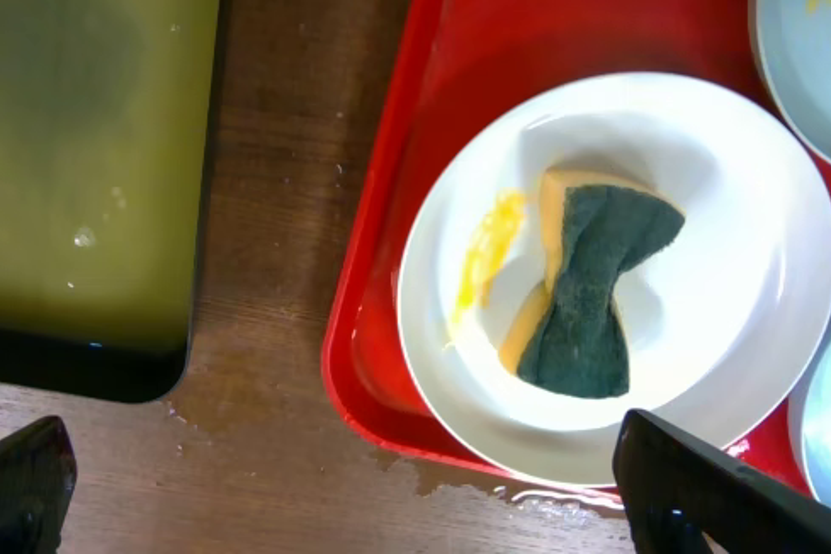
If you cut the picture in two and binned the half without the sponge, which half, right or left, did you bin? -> Left.
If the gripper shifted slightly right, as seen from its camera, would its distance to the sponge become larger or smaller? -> Smaller.
